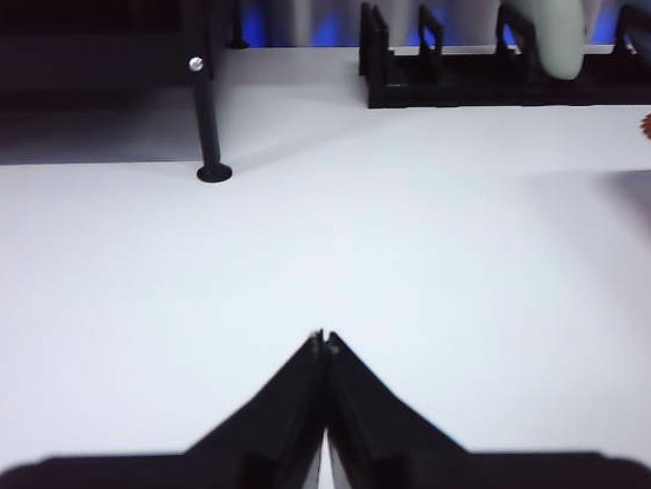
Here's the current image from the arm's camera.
[request] Give me the range from the camera to the spot at 203,52.
[reply] 37.1 cm
[request] Distance between the spot at 112,35 and the spot at 77,164 please
[reply] 13.4 cm
[request] nearer the camera? the spot at 5,381 or the spot at 620,138
[reply] the spot at 5,381
[request] Camera-to-spot at 174,377 range?
[reply] 27.0 cm
[request] Estimate the camera's range to the spot at 112,35.
[reply] 35.5 cm
[request] For this image, determine the depth of the spot at 1,454.
[reply] 23.5 cm
[request] does the camera sit more than 90 cm from the spot at 77,164
Answer yes or no.
[reply] no
